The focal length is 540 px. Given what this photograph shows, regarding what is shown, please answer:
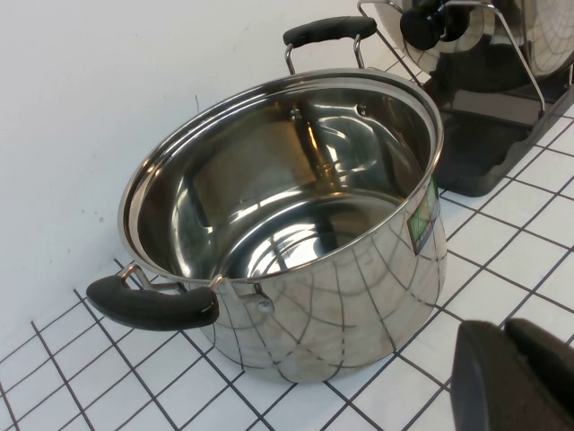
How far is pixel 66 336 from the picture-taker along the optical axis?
51.9 centimetres

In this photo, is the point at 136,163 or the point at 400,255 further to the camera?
the point at 136,163

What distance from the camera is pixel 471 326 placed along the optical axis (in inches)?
4.20

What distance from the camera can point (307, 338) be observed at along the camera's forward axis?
347mm

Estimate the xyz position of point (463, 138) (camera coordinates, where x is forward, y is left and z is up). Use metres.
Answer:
(0.548, -0.180, 0.085)

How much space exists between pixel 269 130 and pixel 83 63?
0.18 meters

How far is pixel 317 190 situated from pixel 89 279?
0.26 m

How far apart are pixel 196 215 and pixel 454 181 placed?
23.4cm

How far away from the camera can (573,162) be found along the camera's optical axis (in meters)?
0.48

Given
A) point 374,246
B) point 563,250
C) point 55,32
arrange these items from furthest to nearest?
point 55,32
point 563,250
point 374,246

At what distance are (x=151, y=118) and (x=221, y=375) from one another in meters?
0.28

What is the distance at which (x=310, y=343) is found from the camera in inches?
13.82

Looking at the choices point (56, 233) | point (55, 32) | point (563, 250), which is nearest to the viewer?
point (563, 250)

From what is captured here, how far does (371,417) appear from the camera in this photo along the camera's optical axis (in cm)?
36.2

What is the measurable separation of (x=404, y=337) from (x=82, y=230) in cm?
34.8

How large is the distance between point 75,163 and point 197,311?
32.8cm

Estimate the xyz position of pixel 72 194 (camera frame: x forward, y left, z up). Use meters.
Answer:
(0.539, 0.209, 0.028)

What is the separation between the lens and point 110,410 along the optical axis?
0.44 meters

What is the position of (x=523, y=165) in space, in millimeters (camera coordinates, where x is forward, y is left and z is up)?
(494, -216, 52)

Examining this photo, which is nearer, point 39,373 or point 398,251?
point 398,251

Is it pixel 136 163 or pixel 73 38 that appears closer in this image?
pixel 73 38

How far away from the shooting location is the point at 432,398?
0.36 meters

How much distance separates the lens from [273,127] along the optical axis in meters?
0.49
